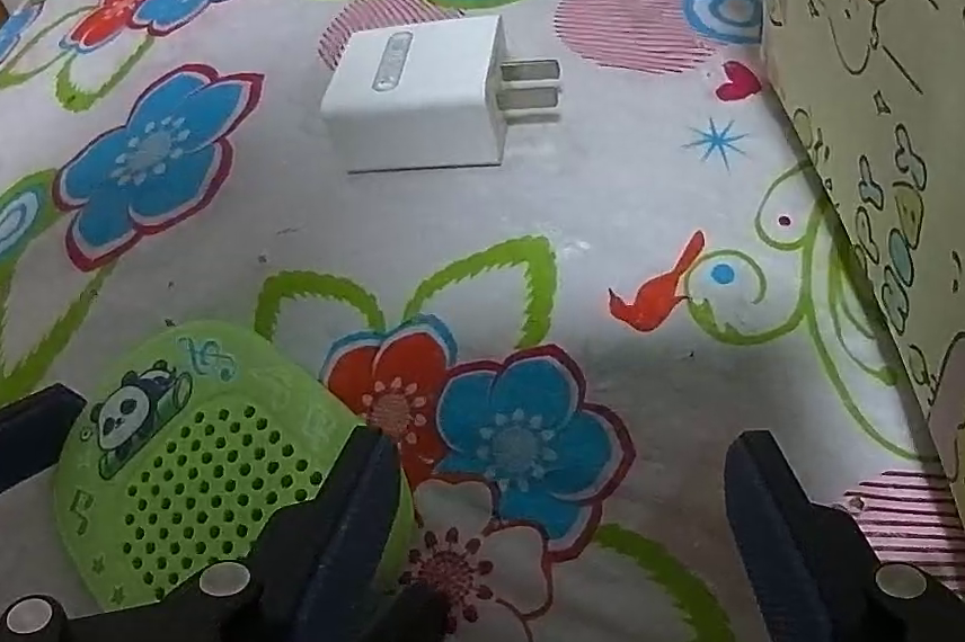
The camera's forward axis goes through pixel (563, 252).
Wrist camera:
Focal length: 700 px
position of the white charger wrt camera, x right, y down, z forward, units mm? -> (-35, -44, 168)
